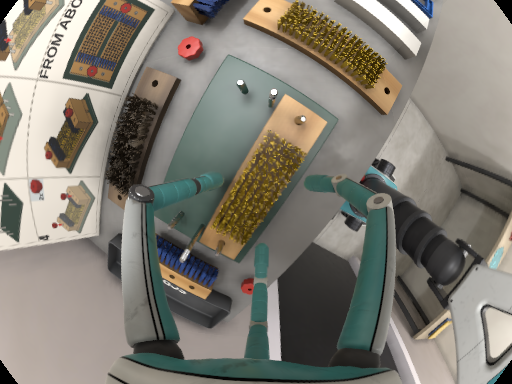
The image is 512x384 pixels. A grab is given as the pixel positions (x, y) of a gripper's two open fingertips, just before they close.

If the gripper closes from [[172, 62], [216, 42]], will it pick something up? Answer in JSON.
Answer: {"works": true}

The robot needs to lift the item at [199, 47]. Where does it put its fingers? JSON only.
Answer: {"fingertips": [[178, 65], [209, 37]]}

